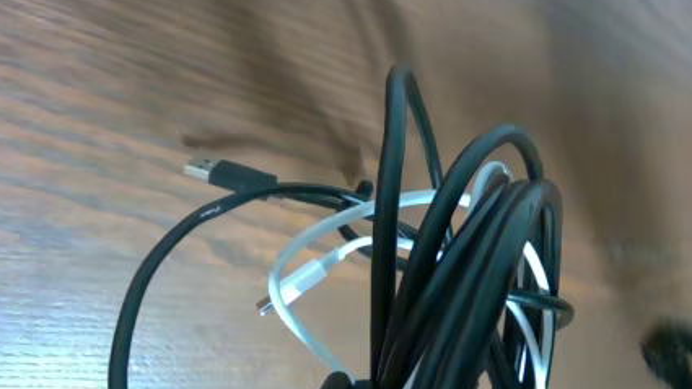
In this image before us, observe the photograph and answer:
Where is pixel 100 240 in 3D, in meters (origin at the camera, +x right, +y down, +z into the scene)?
(-0.110, 0.021, 0.245)

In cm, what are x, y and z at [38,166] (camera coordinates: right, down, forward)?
(-12.9, -1.1, 23.4)

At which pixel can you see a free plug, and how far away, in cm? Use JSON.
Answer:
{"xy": [204, 171], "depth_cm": 26.3}

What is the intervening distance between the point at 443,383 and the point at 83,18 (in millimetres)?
231

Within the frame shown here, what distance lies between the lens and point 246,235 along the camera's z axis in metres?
0.275

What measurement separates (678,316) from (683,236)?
7.4 cm

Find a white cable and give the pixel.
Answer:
(305, 280)

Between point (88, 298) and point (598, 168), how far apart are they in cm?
35.4

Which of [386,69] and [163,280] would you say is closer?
[163,280]

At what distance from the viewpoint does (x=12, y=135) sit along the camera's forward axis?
0.753 ft

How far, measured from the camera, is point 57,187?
0.237m

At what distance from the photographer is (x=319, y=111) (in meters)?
0.291

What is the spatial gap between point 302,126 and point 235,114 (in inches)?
1.41

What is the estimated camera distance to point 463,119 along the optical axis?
336mm

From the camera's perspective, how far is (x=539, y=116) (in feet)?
1.203

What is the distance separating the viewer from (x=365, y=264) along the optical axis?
30.7cm

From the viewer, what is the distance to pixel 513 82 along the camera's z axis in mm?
354

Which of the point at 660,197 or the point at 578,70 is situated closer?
the point at 578,70
